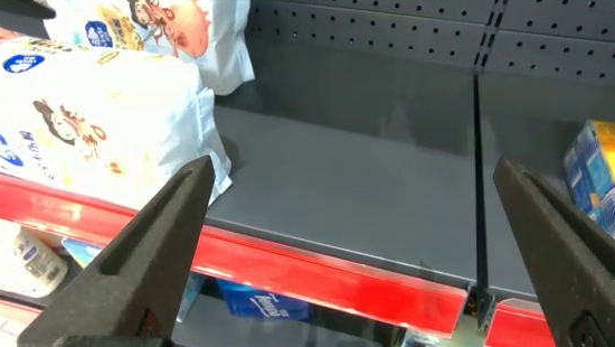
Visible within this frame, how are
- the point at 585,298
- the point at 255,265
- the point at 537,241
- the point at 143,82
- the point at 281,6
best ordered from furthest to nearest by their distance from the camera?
the point at 281,6 > the point at 255,265 > the point at 143,82 > the point at 537,241 > the point at 585,298

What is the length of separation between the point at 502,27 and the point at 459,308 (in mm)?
325

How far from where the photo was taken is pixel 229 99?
0.407 metres

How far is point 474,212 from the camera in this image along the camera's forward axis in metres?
0.299

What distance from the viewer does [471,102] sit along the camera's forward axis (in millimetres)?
397

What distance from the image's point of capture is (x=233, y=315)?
681 millimetres

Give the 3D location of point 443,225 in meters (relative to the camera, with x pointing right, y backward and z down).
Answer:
(0.110, -0.290, 0.042)

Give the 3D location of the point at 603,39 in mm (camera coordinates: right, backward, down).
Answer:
(328, -390, -148)

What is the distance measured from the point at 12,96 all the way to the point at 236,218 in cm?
16.8

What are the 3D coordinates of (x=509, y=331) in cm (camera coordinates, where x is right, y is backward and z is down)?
(14.7, -25.6, 11.5)

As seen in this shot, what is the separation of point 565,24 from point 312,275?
38.7 cm

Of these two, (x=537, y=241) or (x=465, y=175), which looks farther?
(x=465, y=175)

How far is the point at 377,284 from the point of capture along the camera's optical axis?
273 millimetres

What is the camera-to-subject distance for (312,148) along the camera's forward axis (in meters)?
0.352

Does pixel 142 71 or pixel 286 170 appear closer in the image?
pixel 142 71

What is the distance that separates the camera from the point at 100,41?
391mm

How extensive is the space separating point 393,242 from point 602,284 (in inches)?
8.35

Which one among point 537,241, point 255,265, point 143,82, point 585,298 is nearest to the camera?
point 585,298

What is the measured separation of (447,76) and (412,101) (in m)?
0.072

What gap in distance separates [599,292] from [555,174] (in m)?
0.307

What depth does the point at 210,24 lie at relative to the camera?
1.139ft

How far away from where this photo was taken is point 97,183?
27.1cm

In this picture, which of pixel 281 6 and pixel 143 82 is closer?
pixel 143 82
